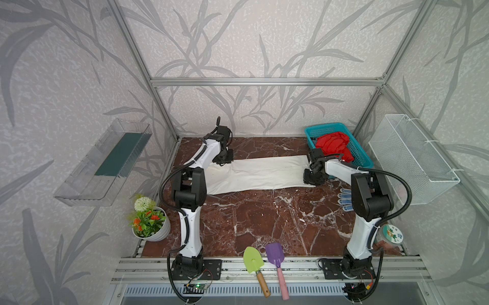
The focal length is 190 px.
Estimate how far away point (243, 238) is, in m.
0.84
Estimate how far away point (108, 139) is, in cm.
72.5
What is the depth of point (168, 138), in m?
1.21
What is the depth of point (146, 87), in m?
0.97
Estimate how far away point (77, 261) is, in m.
0.60
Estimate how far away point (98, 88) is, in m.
0.68
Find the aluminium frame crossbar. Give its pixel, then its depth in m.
(155, 82), 0.958 m
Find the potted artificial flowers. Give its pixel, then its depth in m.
(148, 222), 0.715 m
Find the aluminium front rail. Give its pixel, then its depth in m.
(129, 270), 0.765 m
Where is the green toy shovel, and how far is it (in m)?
(253, 261), 0.759 m
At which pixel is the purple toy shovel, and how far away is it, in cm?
(275, 252), 78.3 cm
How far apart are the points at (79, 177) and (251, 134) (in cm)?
88.0
